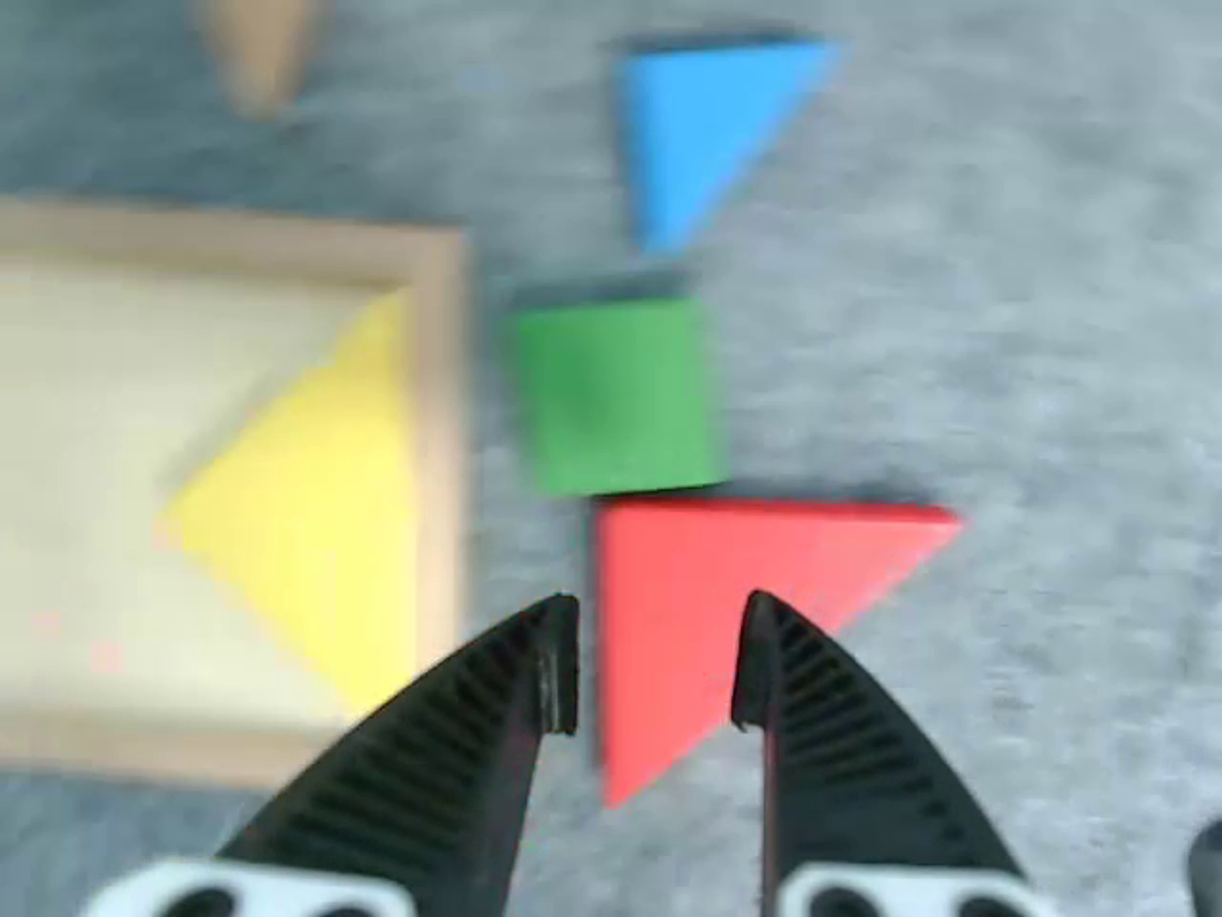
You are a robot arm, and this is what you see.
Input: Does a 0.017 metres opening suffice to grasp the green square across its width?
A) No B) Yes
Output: A)
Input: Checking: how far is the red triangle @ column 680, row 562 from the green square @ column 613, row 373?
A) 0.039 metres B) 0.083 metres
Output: A)
